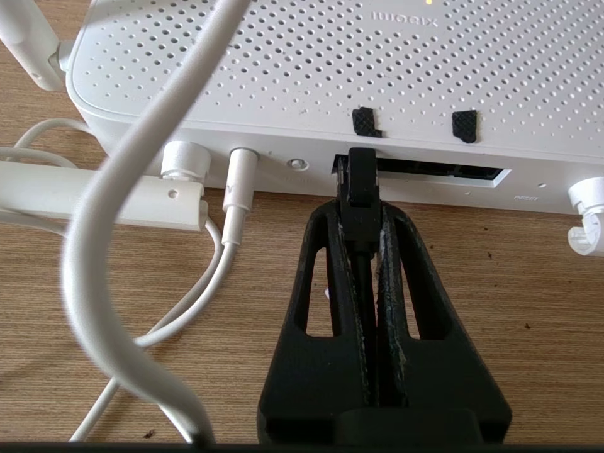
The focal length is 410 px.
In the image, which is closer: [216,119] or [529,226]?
[216,119]

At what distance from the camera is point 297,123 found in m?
0.115

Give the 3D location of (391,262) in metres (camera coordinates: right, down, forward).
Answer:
(0.021, 0.009, 0.096)

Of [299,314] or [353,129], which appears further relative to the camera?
[353,129]

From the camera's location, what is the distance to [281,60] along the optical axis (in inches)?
4.79

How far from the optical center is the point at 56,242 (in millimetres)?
132

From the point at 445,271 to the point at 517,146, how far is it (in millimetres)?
45

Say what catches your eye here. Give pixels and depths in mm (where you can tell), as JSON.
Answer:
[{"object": "router", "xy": [385, 75], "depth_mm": 122}, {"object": "ethernet cable", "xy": [358, 189]}]

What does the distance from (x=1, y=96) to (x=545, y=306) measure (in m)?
0.204

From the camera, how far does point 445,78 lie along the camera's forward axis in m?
0.123

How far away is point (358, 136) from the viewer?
0.115m

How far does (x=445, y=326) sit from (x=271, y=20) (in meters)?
0.103

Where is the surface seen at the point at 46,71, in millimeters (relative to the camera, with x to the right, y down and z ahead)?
(-80, -49, 133)

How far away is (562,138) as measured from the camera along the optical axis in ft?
0.387

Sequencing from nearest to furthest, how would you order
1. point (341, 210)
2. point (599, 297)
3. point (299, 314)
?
1. point (299, 314)
2. point (341, 210)
3. point (599, 297)

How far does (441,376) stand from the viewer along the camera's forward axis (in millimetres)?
72

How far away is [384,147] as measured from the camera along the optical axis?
11.6 centimetres

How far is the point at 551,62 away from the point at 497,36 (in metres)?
0.019
